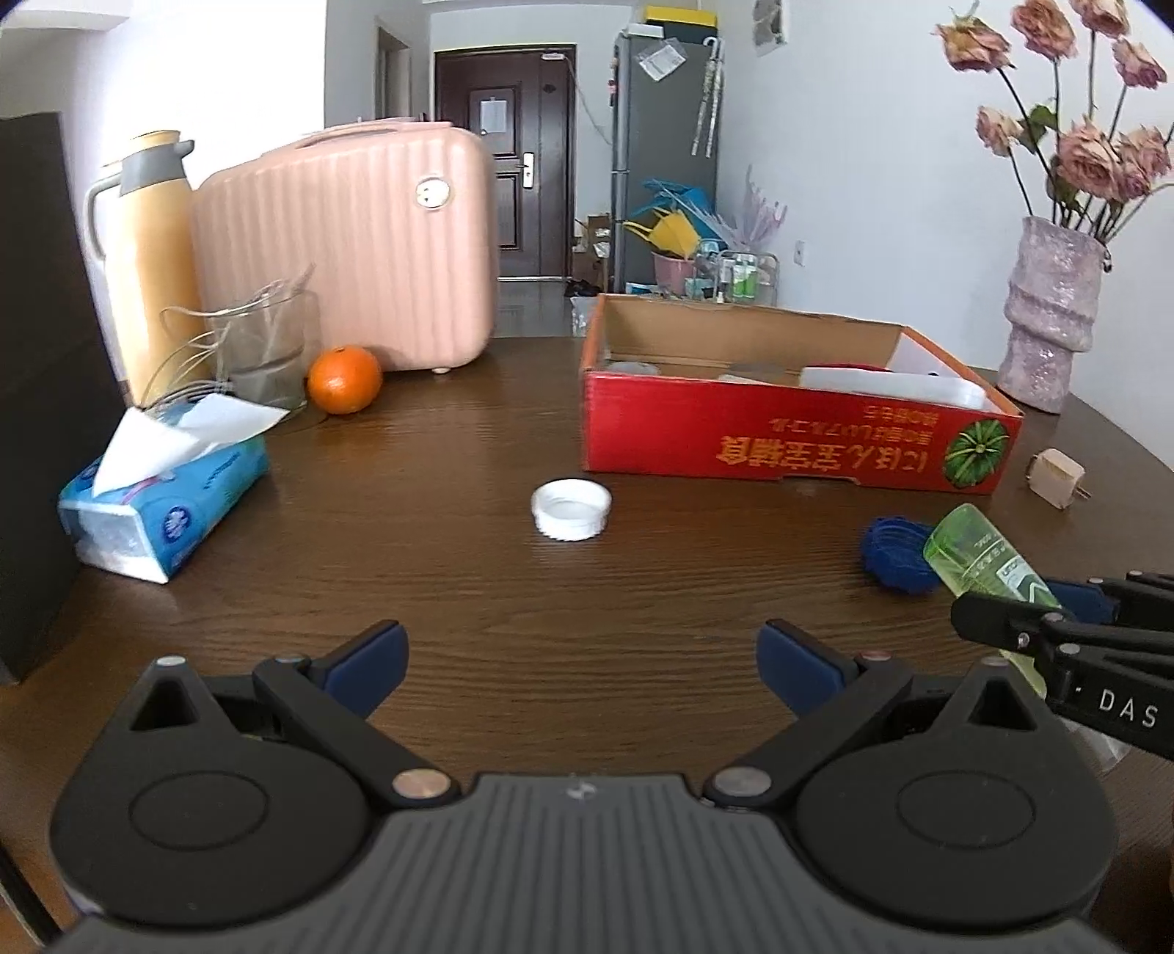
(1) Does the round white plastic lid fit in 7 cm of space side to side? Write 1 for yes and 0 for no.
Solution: 1
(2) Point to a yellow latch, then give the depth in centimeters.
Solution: not in this picture
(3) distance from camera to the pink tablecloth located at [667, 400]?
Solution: no pink tablecloth visible
